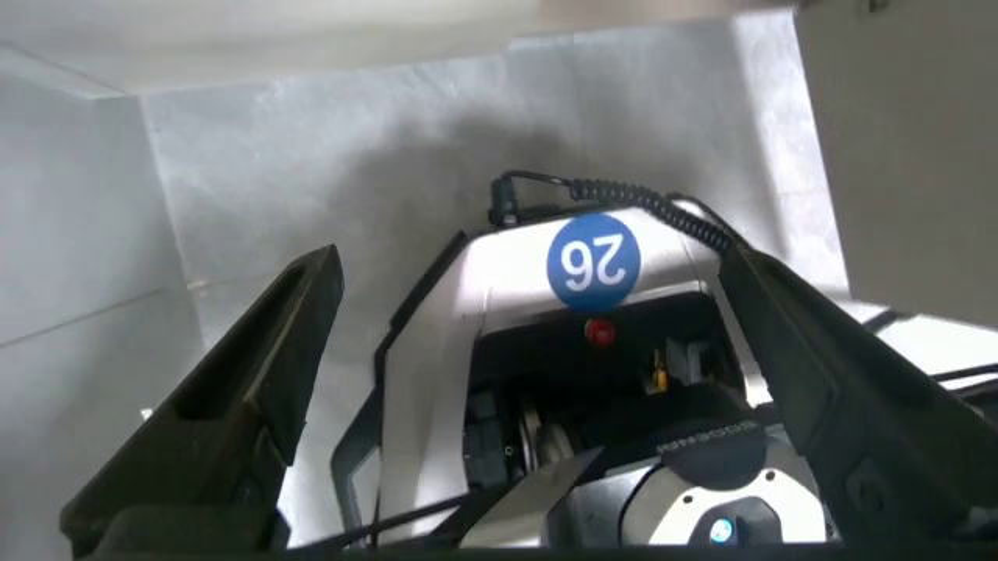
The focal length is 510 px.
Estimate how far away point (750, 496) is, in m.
0.337
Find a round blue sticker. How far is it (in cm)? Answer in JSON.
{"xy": [594, 254], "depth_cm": 50.1}
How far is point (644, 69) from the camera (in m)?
0.678
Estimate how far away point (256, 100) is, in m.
0.604
